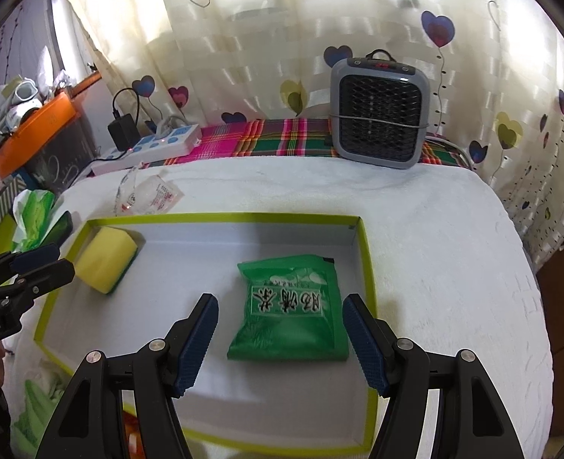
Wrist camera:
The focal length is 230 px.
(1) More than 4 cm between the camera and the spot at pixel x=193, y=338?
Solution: Yes
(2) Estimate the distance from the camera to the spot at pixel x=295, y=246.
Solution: Roughly 18.4 cm
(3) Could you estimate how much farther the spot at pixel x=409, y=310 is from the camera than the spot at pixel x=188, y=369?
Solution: Roughly 7.4 cm
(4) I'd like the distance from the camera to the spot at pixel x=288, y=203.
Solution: Roughly 22.8 cm
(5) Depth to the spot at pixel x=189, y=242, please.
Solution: Roughly 19.7 cm
